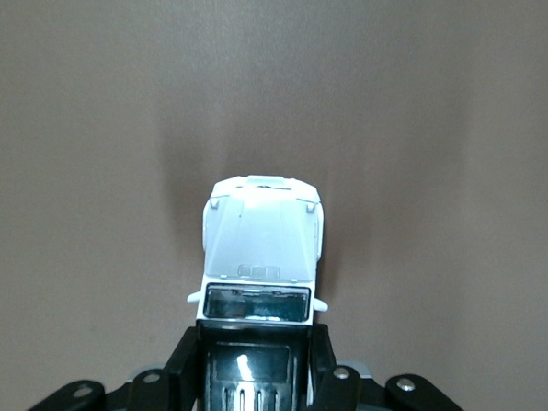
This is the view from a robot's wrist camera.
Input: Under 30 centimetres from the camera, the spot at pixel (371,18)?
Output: yes
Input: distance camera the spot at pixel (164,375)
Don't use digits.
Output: twelve centimetres
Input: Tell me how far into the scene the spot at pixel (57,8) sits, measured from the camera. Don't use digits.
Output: sixteen centimetres
